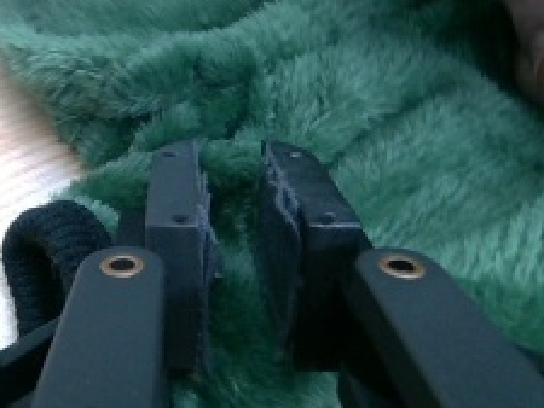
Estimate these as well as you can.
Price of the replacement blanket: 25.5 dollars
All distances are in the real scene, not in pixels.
> What's the length of the vector from the spot at pixel column 124, row 49 to the spot at pixel column 450, row 317? Reply in plain English.
My estimate is 0.073 metres.
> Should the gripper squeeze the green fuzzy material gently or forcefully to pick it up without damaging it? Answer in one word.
Gently
> how far apart the black elastic cuff near column 44, row 252 and the spot at pixel column 255, row 95
Reply in plain English.
Around 0.052 metres.
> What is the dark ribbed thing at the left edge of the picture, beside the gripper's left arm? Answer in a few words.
A curved black ribbed band
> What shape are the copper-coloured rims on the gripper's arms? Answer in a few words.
Round, like rings
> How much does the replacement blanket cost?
The replacement blanket costs 25.5 dollars.
> Tell me how far into the scene the black elastic cuff near column 44, row 252 sits, measured from the camera. Reply in plain English.
Close to 0.083 metres.
